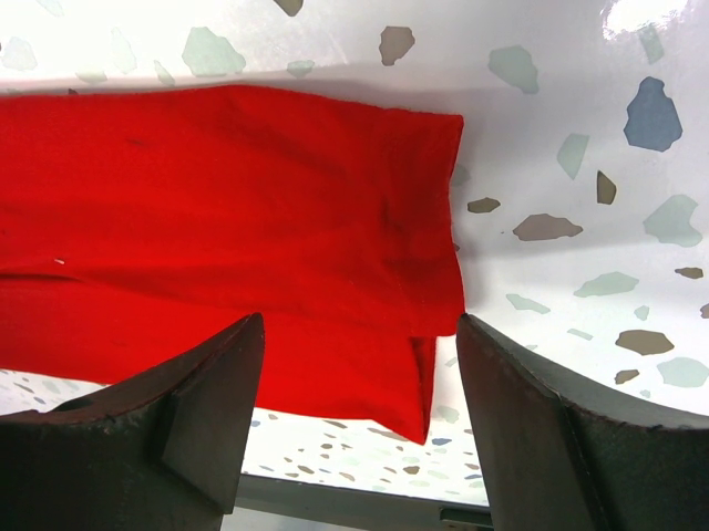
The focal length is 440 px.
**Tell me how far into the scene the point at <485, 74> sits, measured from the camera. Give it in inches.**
Maybe 4.5in.

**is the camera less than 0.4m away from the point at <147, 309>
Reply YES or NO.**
YES

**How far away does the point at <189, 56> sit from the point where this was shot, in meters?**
The depth is 0.129m.

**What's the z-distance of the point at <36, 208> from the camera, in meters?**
Roughly 0.193m from the viewpoint.

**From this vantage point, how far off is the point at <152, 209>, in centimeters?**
Roughly 17.8cm.

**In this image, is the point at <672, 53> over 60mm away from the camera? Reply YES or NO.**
YES

